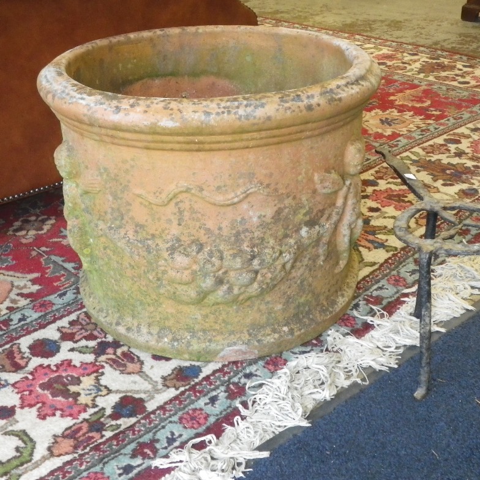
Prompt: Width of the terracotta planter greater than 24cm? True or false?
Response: true

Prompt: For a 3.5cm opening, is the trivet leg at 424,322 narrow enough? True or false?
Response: true

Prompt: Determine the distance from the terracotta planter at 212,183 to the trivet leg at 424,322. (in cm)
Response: 37

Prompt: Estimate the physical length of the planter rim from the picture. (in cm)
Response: 47

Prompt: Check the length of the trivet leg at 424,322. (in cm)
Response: 22

